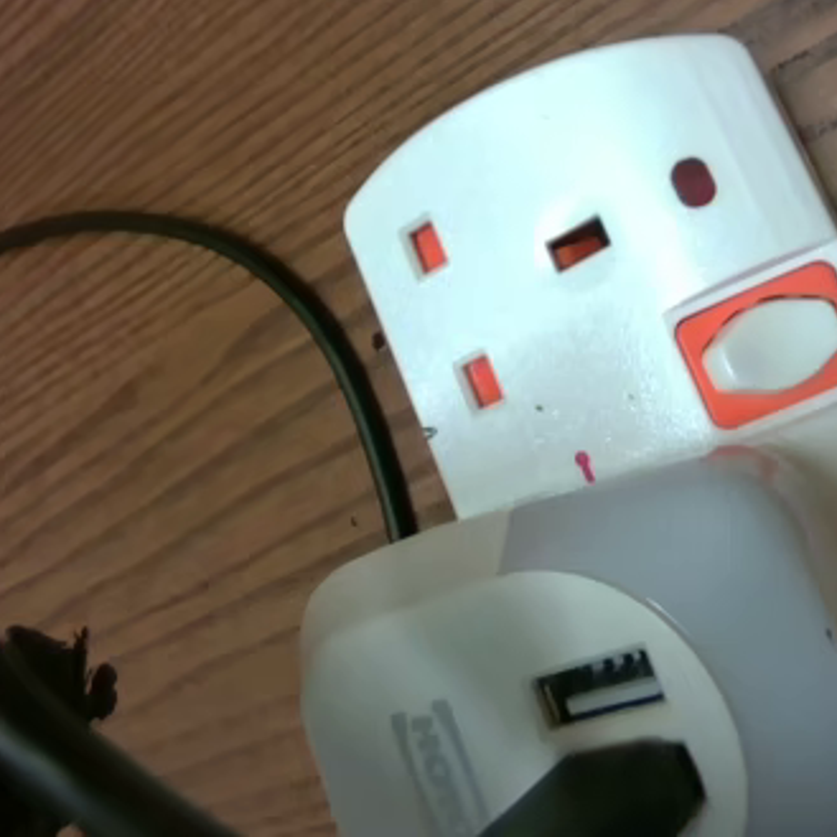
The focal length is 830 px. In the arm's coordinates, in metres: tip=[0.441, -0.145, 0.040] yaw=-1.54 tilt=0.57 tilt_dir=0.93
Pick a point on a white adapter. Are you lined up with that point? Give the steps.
White adapter: pixel (637, 609)
Going straight down, the gripper lands at: (484, 678)
Gap right in the picture ≈ 0.019 m
Gap up in the picture ≈ 0.015 m
Picture right, in the arm's axes = (cos(yaw), sin(yaw)) = (cos(-1.54), sin(-1.54)) = (0.031, -1.000)
Picture up, in the arm's axes = (-sin(yaw), cos(yaw)) = (1.000, 0.031)
Move = gap right * picture right + gap up * picture up = 0.019 * (0.031, -1.000) + 0.015 * (1.000, 0.031) = (0.016, -0.019) m
Target = tip + move = (0.441, -0.145) + (0.016, -0.019) = (0.457, -0.164) m
Distance to move = sqrt(0.016^2 + (-0.019)^2) = 0.025 m
Lined up (within 0.02 m)? 0.025 >= 0.02, so no
